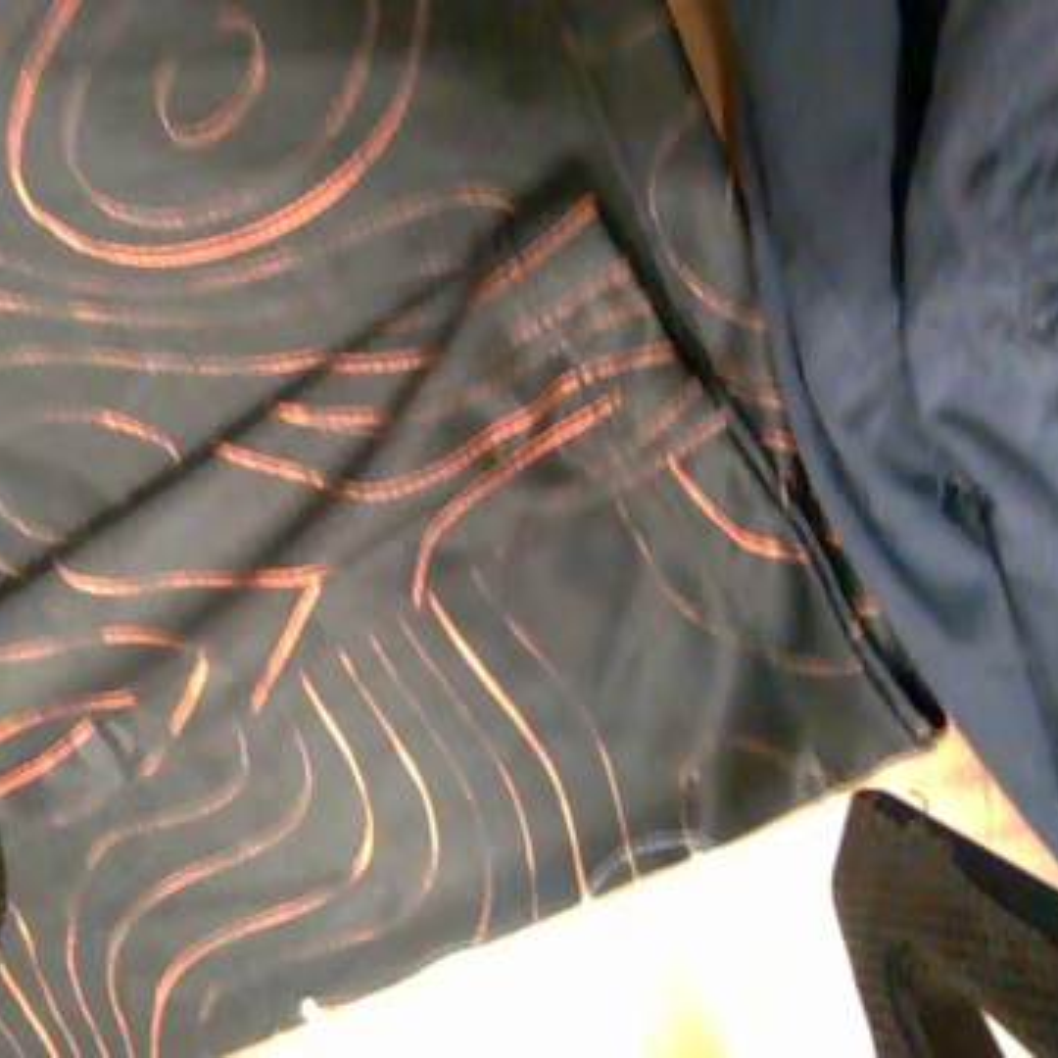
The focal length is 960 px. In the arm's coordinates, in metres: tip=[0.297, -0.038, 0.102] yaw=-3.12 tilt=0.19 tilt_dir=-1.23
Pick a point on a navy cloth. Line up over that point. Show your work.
Navy cloth: at (1056, 174)
Going straight down, the gripper lands at: (446, 553)
Error right in the image ≈ 0.103 m
Error up in the image ≈ 0.076 m
Image right, in the arm's axes = (cos(yaw), sin(yaw)) = (cos(-3.12), sin(-3.12)) = (-1.000, -0.022)
Image up, in the arm's axes = (-sin(yaw), cos(yaw)) = (0.022, -1.000)
Move = error right * image right + error up * image up = 0.103 * (-1.000, -0.022) + 0.076 * (0.022, -1.000) = (-0.101, -0.078) m
New position = tip + move = (0.297, -0.038) + (-0.101, -0.078) = (0.196, -0.116) m
Distance to move = sqrt((-0.101)^2 + (-0.078)^2) = 0.128 m
Already lined up (within 0.02 m)? 0.128 >= 0.02, so no
